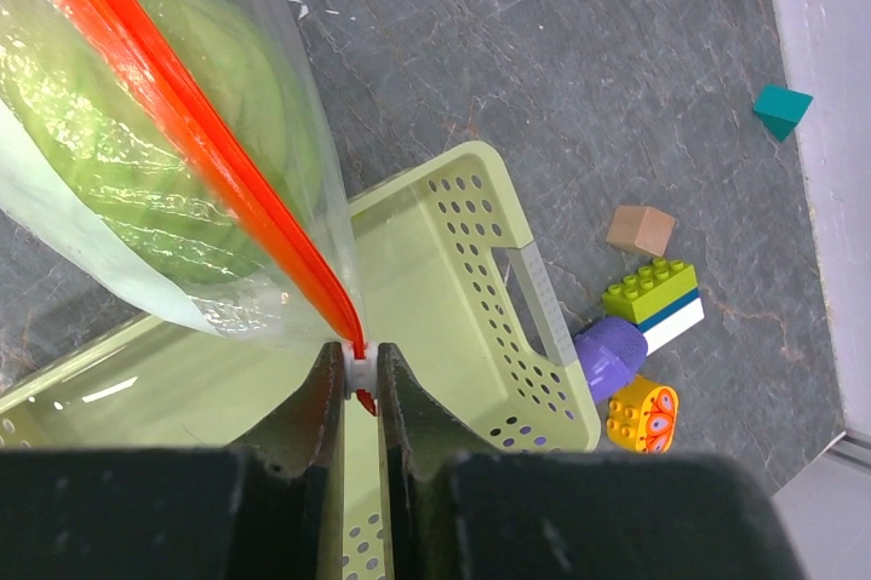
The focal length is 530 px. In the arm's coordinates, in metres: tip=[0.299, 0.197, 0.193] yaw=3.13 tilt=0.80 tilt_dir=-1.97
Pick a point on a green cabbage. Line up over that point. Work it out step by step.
Green cabbage: at (120, 166)
Spot straight below the gripper: (258, 274)
Offset right in the picture ≈ -0.060 m
Offset up in the picture ≈ 0.050 m
Picture right, in the arm's axes = (cos(yaw), sin(yaw)) = (cos(3.13), sin(3.13)) = (-1.000, 0.012)
Picture up, in the arm's axes = (-sin(yaw), cos(yaw)) = (-0.012, -1.000)
Move = offset right * picture right + offset up * picture up = -0.060 * (-1.000, 0.012) + 0.050 * (-0.012, -1.000) = (0.059, -0.051) m
New position = tip + move = (0.299, 0.197) + (0.059, -0.051) = (0.358, 0.146) m
Length of the move = sqrt(0.059^2 + (-0.051)^2) = 0.078 m
Lined up to begin with (within 0.02 m)? 0.078 >= 0.02, so no
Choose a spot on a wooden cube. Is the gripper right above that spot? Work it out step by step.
Wooden cube: at (641, 224)
Spot straight below the gripper: (258, 274)
Offset right in the picture ≈ 0.269 m
Offset up in the picture ≈ 0.028 m
Picture right, in the arm's axes = (cos(yaw), sin(yaw)) = (cos(3.13), sin(3.13)) = (-1.000, 0.012)
Picture up, in the arm's axes = (-sin(yaw), cos(yaw)) = (-0.012, -1.000)
Move = offset right * picture right + offset up * picture up = 0.269 * (-1.000, 0.012) + 0.028 * (-0.012, -1.000) = (-0.269, -0.025) m
New position = tip + move = (0.299, 0.197) + (-0.269, -0.025) = (0.030, 0.172) m
Length of the move = sqrt((-0.269)^2 + (-0.025)^2) = 0.270 m
Lined up (within 0.02 m)? 0.270 >= 0.02, so no
